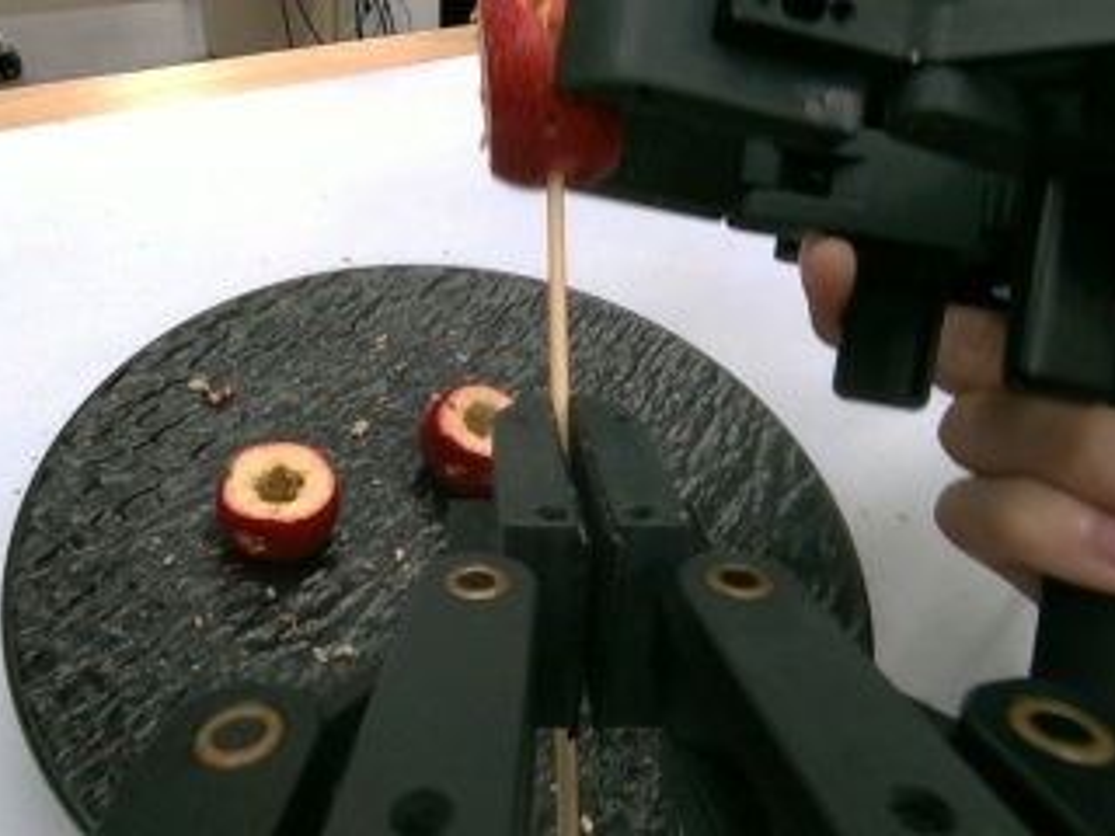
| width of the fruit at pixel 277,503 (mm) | 28 |
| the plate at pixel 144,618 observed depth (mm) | 167 |
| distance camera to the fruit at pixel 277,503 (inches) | 7.3 |
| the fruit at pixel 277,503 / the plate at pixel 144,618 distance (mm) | 38 |
